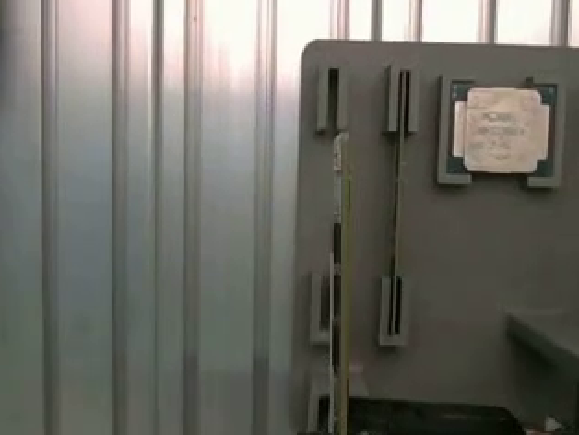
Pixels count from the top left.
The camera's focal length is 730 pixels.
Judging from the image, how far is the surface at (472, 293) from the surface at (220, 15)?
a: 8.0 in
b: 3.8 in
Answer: a
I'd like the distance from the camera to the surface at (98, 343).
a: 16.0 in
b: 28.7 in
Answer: a
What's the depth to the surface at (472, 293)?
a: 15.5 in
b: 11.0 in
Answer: a
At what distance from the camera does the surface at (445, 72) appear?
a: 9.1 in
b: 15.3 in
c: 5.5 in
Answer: b
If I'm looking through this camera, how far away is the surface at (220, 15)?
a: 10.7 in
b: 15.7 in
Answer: b
